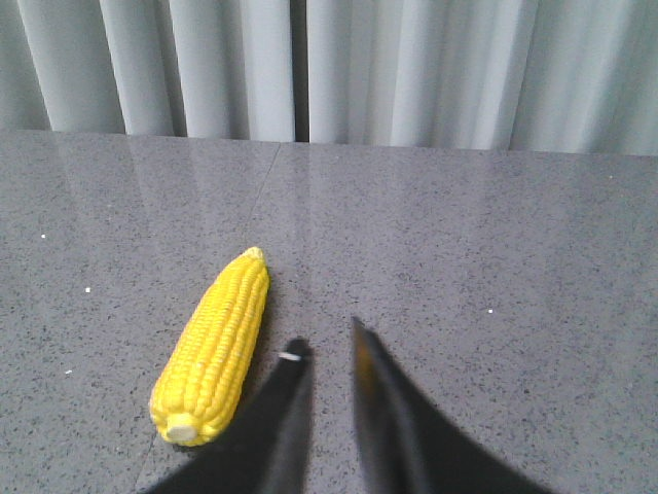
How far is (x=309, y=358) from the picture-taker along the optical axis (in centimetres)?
10.2

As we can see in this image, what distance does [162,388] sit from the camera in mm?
291

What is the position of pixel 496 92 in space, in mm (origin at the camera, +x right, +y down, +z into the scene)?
(218, -182, 650)

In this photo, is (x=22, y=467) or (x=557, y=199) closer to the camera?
(x=22, y=467)

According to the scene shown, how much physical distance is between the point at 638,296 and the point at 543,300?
8.1cm

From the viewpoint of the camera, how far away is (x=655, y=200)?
57.0 centimetres

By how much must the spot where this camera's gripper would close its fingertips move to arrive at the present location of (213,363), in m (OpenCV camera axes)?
(-0.069, 0.044, 0.182)

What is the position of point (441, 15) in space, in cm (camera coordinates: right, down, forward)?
(14.0, -26.4, 61.6)

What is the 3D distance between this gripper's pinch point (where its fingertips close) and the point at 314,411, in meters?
0.23

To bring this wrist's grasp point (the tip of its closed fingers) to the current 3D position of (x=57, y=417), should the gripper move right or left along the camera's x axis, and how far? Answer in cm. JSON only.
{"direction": "left", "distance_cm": 17.2}

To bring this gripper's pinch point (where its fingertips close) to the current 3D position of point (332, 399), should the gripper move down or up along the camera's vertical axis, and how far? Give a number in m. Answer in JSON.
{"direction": "down", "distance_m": 0.077}

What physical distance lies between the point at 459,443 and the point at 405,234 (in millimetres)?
439

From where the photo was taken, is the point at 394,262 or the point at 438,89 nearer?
the point at 394,262

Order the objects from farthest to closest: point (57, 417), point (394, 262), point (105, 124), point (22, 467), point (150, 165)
1. point (105, 124)
2. point (150, 165)
3. point (394, 262)
4. point (57, 417)
5. point (22, 467)

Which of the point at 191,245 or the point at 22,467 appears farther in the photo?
the point at 191,245

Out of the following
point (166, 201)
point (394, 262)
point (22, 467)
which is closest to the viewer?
point (22, 467)

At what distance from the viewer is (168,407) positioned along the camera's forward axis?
28.3cm

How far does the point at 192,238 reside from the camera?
496 mm

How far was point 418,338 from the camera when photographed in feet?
1.26

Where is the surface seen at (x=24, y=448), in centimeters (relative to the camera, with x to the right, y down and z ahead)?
(-17.9, 12.7, 30.4)

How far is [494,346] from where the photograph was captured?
37.7 centimetres

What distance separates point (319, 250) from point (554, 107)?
1.330 feet

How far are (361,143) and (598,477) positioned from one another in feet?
1.70

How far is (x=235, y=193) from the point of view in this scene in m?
0.57

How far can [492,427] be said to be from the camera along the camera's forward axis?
0.32m

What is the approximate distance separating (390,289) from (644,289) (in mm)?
216

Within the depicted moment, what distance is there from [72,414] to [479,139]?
22.67 inches
